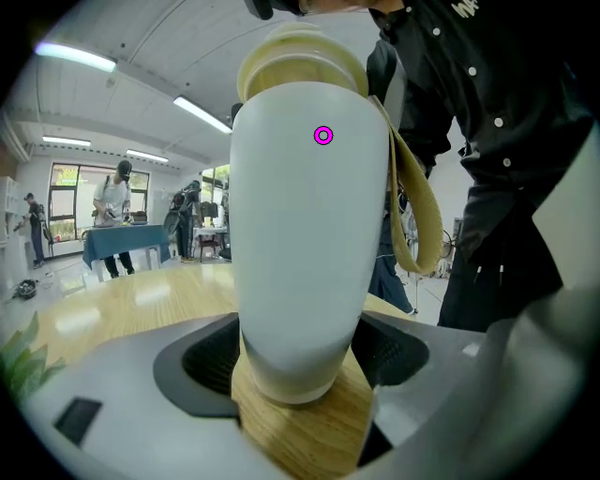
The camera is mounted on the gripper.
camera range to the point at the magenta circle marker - 7.2 centimeters
